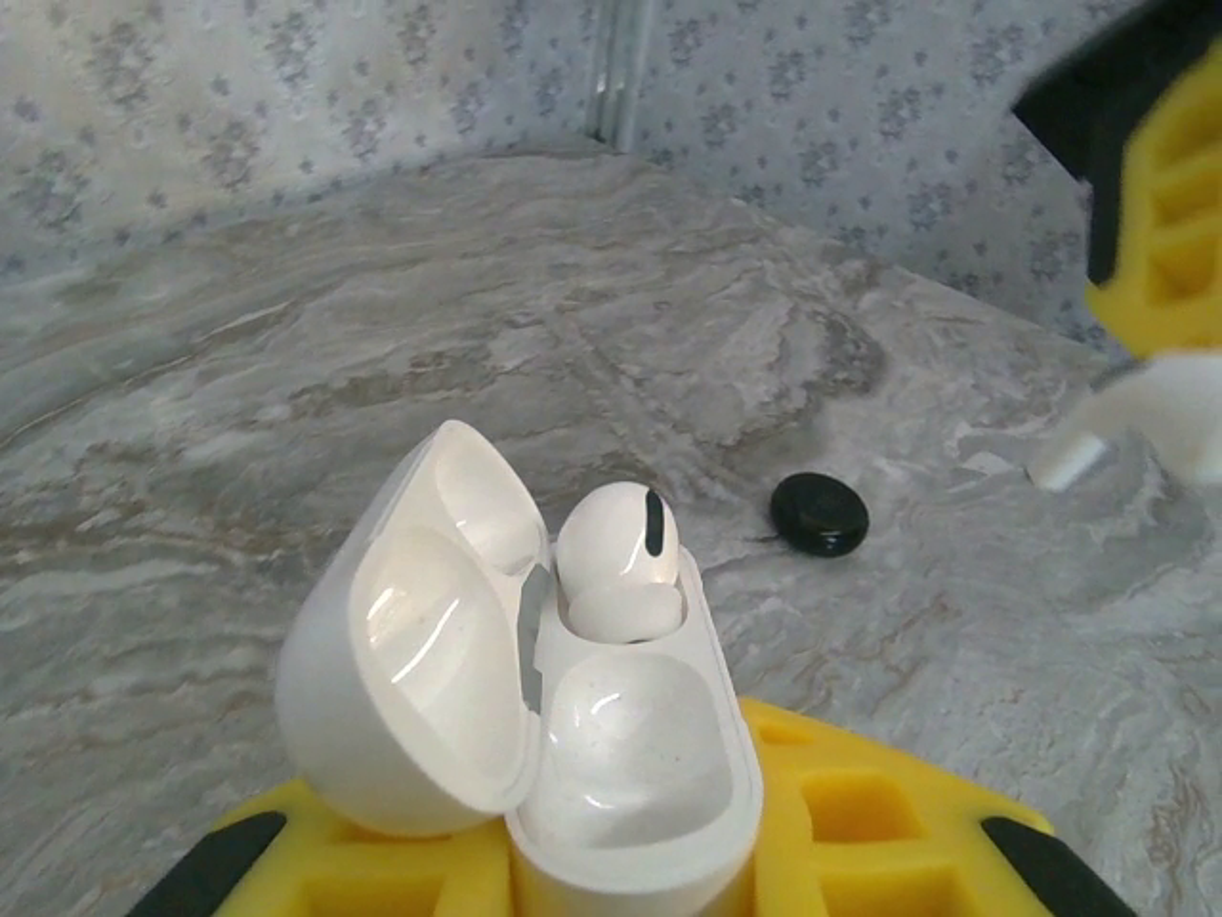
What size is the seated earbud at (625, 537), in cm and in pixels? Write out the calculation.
Physical size: about 1.4 cm
Edge pixels: (555, 549), (674, 529)
Size in pixels = sqrt((674 - 555)^2 + (549 - 529)^2) = 121 px
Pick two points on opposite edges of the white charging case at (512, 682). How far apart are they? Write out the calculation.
Physical size: about 4.0 cm
Edge pixels: (326, 574), (757, 824)
Size in pixels = sqrt((757 - 326)^2 + (824 - 574)^2) = 498 px
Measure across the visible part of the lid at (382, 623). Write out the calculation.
Physical size: about 2.2 cm
Edge pixels: (298, 617), (532, 636)
Size in pixels = sqrt((532 - 298)^2 + (636 - 617)^2) = 235 px
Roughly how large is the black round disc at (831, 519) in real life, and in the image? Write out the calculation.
Physical size: about 4.6 cm
Edge pixels: (772, 500), (865, 530)
Size in pixels = sqrt((865 - 772)^2 + (530 - 500)^2) = 98 px
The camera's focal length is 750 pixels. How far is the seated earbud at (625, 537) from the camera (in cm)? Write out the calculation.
Distance = focal length * physical size / size in pixels = 750 * 1.4 / 121 = 8.7 cm
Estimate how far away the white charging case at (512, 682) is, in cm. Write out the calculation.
Distance = focal length * physical size / size in pixels = 750 * 4.0 / 498 = 6.0 cm
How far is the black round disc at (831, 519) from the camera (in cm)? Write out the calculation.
Distance = focal length * physical size / size in pixels = 750 * 4.6 / 98 = 35.2 cm
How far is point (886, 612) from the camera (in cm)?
34.7
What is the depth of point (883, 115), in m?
0.672
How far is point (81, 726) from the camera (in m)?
0.249
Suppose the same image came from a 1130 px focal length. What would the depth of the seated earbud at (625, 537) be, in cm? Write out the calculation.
Distance = focal length * physical size / size in pixels = 1130 * 1.4 / 121 = 13.1 cm
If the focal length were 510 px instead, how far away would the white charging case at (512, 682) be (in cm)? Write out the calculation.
Distance = focal length * physical size / size in pixels = 510 * 4.0 / 498 = 4.1 cm
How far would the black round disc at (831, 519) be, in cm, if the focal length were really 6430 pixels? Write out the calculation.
Distance = focal length * physical size / size in pixels = 6430 * 4.6 / 98 = 301.8 cm
